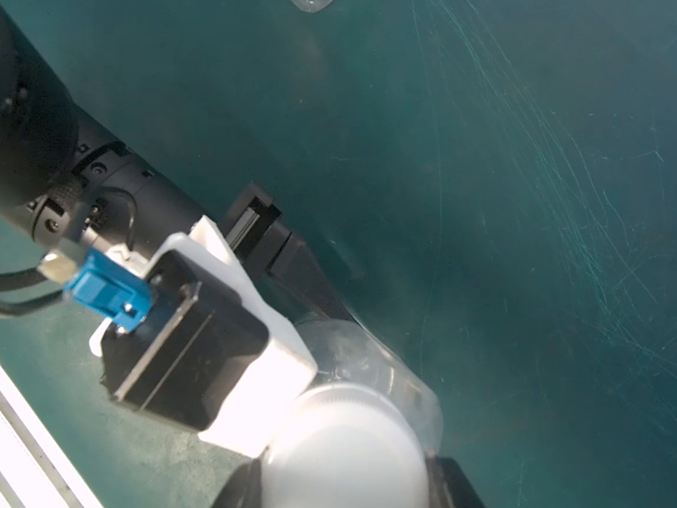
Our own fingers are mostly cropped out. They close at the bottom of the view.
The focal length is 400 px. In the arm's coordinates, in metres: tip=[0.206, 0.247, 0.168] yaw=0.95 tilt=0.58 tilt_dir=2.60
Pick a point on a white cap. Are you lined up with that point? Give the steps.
White cap: pixel (343, 492)
Spot straight below the gripper: (333, 488)
Offset right in the image ≈ 0.002 m
Offset up in the image ≈ 0.002 m
Image right, in the arm's axes = (cos(yaw), sin(yaw)) = (cos(0.95), sin(0.95)) = (0.582, 0.813)
Image up, in the arm's axes = (-sin(yaw), cos(yaw)) = (-0.813, 0.582)
Move = offset right * image right + offset up * image up = 0.002 * (0.582, 0.813) + 0.002 * (-0.813, 0.582) = (0.000, 0.003) m
Goal = tip + move = (0.206, 0.247) + (0.000, 0.003) = (0.206, 0.250) m
Length of the move = sqrt(0.000^2 + 0.003^2) = 0.003 m
Lined up (within 0.02 m)? 0.003 < 0.02, so yes
